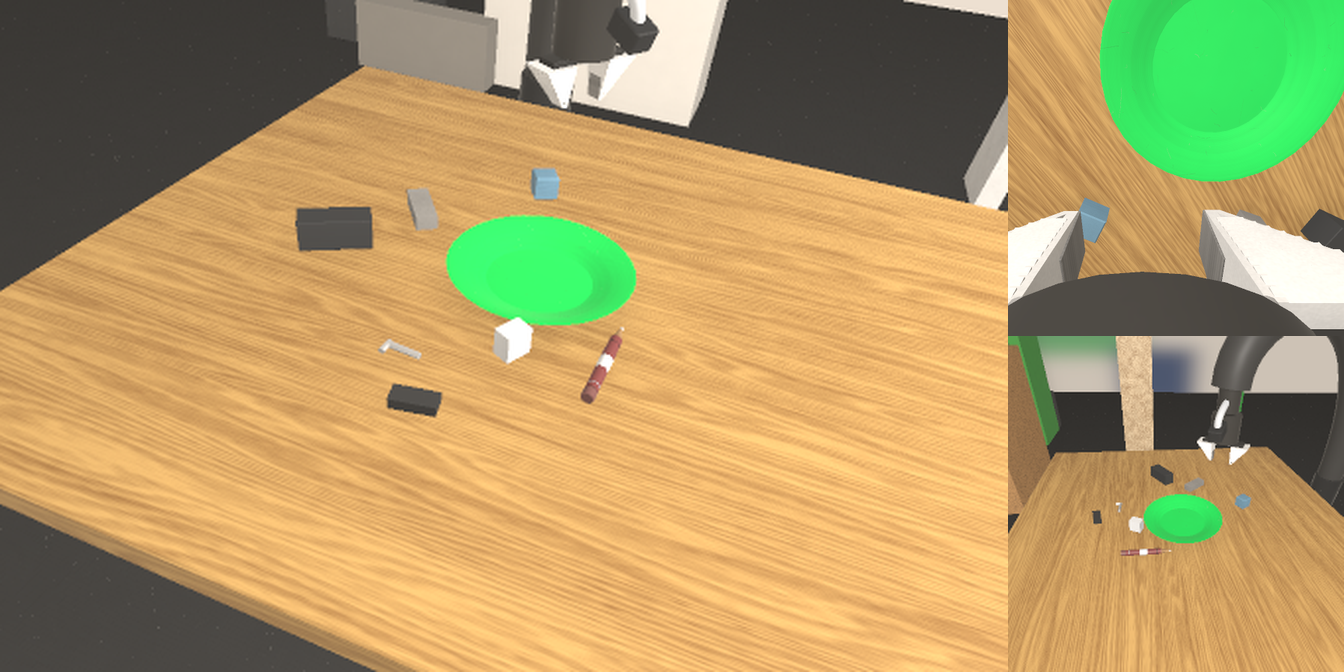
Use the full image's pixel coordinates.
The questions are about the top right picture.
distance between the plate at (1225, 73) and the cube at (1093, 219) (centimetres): 18
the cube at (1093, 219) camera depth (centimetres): 25
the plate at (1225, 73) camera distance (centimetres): 24
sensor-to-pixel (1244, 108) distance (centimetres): 25
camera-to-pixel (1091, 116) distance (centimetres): 24
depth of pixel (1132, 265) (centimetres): 31
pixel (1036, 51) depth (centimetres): 21
